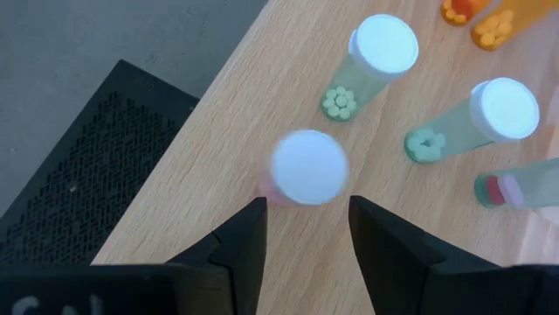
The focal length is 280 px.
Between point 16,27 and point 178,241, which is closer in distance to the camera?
point 178,241

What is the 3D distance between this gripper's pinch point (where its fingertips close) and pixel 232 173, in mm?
55

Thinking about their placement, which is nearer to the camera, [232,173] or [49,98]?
[232,173]

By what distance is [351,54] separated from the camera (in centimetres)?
11.2

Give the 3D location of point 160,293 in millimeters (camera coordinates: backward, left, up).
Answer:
(-36, 16, -17)

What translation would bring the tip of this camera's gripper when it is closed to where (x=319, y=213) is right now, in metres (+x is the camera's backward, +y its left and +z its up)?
(-0.043, -0.010, -0.010)

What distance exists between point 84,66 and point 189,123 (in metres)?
1.161

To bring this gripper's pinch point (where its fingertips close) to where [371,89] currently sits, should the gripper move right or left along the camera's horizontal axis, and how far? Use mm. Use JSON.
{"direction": "right", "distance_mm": 29}

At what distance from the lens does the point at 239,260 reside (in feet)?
0.207

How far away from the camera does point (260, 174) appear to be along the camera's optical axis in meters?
0.151

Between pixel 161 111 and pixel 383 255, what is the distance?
0.539m

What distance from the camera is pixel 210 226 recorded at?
5.62 inches

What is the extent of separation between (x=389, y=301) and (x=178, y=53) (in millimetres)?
1191

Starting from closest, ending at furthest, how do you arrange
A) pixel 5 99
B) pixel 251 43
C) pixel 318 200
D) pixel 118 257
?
pixel 318 200, pixel 118 257, pixel 251 43, pixel 5 99

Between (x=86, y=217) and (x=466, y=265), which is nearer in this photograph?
(x=466, y=265)

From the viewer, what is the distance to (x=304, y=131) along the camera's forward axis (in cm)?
9.5

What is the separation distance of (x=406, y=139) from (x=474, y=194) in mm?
53

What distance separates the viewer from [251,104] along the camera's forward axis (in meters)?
0.159

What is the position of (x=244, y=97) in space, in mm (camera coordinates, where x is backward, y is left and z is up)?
(-159, 21, 35)

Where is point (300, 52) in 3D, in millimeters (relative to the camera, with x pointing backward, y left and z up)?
(-169, -11, 64)

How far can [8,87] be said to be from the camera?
3.238 ft

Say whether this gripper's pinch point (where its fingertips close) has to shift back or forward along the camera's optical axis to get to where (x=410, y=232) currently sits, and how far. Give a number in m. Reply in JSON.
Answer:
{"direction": "back", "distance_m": 0.036}

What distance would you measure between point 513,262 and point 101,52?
1289 millimetres

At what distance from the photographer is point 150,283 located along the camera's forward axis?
36mm

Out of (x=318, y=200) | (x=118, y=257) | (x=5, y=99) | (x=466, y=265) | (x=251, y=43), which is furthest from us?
(x=5, y=99)

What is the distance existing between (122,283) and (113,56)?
4.111 ft

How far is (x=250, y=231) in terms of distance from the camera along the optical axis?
0.245ft
